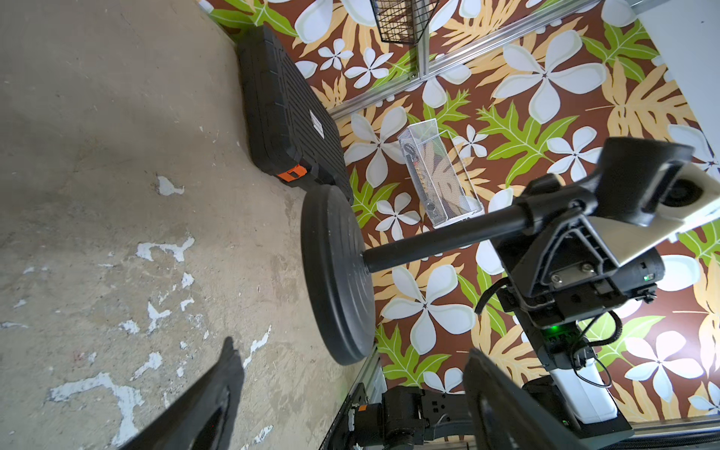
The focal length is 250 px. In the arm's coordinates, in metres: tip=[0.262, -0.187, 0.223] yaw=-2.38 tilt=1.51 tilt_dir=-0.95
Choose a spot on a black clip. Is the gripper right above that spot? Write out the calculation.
Black clip: pixel (631, 175)
Going straight down, the gripper lands at: (16, 444)
Gap right in the image ≈ 0.040 m
Gap up in the image ≈ 0.091 m
Image right, in the arm's axes = (cos(yaw), sin(yaw)) = (cos(-2.38), sin(-2.38)) = (-0.724, -0.690)
Image up, in the arm's axes = (-sin(yaw), cos(yaw)) = (0.690, -0.724)
Move = gap right · image right + gap up · image up = 0.040 · (-0.724, -0.690) + 0.091 · (0.690, -0.724) = (0.034, -0.093) m
Goal = tip + move = (0.262, -0.187) + (0.034, -0.093) = (0.296, -0.280) m
Distance to move = √(0.034² + (-0.093)²) = 0.099 m
Lined up (within 0.02 m)? 0.099 ≥ 0.02, so no
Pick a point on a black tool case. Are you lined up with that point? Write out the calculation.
Black tool case: pixel (288, 113)
Going straight down, the gripper lands at: (16, 444)
Gap right in the image ≈ -0.033 m (as if seen from straight overhead; perspective puts the point's pixel right of the landing spot)
Gap up in the image ≈ 0.425 m
Image right, in the arm's axes = (cos(yaw), sin(yaw)) = (cos(-2.38), sin(-2.38)) = (-0.724, -0.690)
Image up, in the arm's axes = (-sin(yaw), cos(yaw)) = (0.690, -0.724)
Move = gap right · image right + gap up · image up = -0.033 · (-0.724, -0.690) + 0.425 · (0.690, -0.724) = (0.317, -0.285) m
Goal = tip + move = (0.262, -0.187) + (0.317, -0.285) = (0.579, -0.472) m
Distance to move = √(0.317² + (-0.285)²) = 0.426 m
Lined up (within 0.02 m)? 0.426 ≥ 0.02, so no
